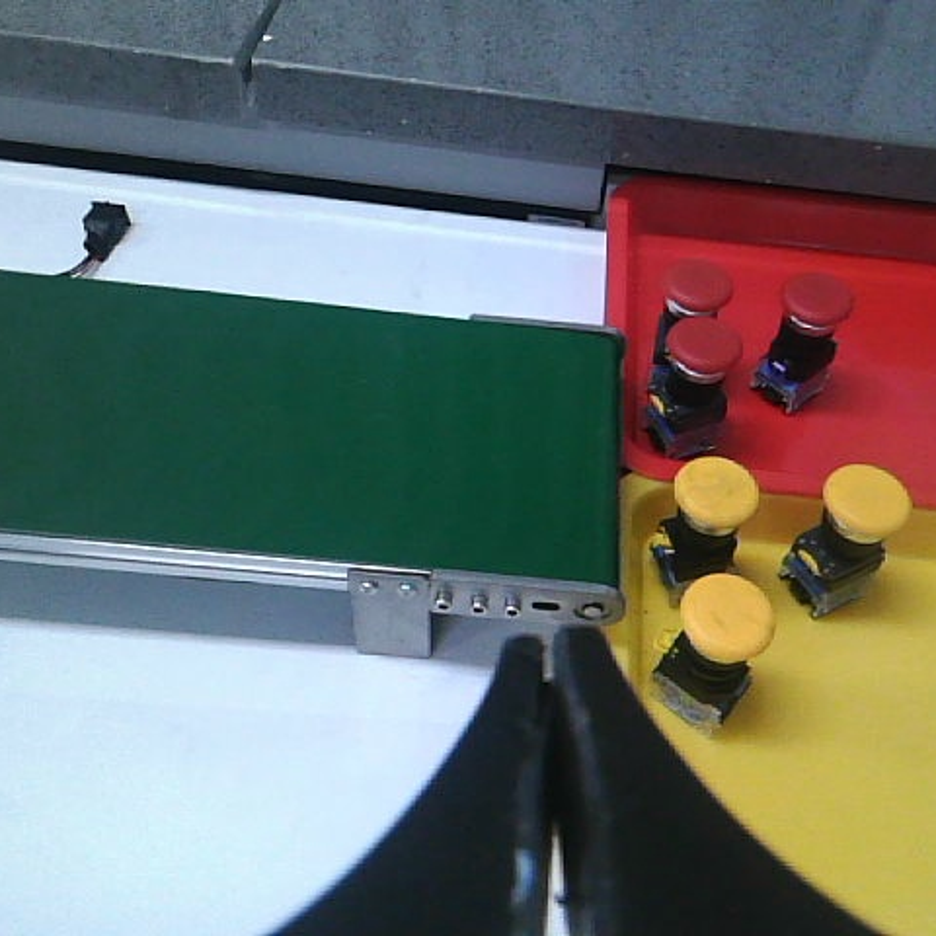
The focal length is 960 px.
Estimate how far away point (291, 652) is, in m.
0.44
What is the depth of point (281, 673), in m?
0.43
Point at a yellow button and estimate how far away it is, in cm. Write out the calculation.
Location: (724, 609)
Endpoints: (681, 618), (773, 618)
Size in the image = 773 − 681 = 92 px
Actual size ≈ 3.6 cm
Depth = focal length × actual size / size in the image = 960 × 3.6 / 92 = 37.6 cm
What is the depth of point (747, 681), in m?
0.42
